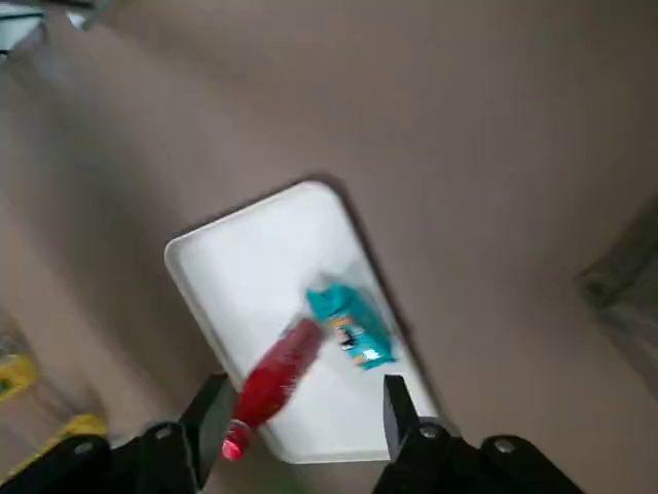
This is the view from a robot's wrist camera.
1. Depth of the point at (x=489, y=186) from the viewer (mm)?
373 millimeters
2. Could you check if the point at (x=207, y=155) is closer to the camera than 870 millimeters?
yes
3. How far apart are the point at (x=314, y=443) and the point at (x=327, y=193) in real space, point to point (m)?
0.38 meters
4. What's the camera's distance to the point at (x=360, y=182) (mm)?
414 millimeters
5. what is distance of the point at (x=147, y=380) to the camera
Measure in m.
0.66 meters
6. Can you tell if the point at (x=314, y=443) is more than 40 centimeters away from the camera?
yes
